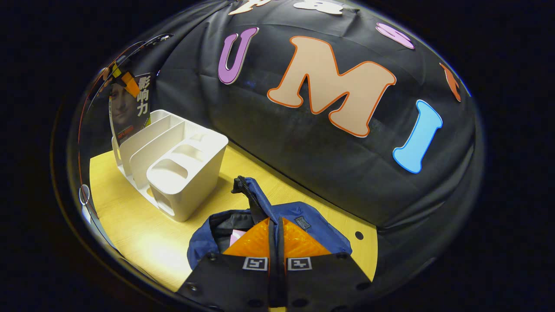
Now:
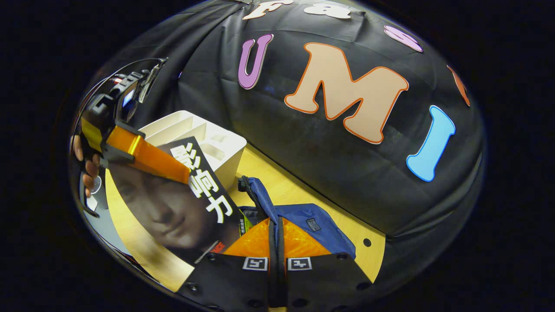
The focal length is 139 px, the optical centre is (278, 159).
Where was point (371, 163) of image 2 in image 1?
[357, 157]
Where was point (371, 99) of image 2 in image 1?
[358, 93]
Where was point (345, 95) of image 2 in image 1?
[331, 88]
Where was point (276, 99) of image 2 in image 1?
[259, 93]
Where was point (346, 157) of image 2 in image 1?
[332, 152]
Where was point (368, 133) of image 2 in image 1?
[354, 127]
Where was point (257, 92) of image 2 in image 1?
[238, 87]
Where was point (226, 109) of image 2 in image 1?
[205, 106]
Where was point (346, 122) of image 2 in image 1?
[332, 116]
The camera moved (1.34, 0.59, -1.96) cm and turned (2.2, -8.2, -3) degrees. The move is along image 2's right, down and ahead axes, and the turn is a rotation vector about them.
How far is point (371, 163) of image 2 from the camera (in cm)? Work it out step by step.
Same point in image 1: (357, 157)
Lens distortion: too large to triangulate
Depth by eye ≈ 40.8 cm
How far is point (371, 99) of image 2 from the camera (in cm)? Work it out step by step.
Same point in image 1: (358, 93)
Lens distortion: too large to triangulate
Depth by eye ≈ 31.0 cm
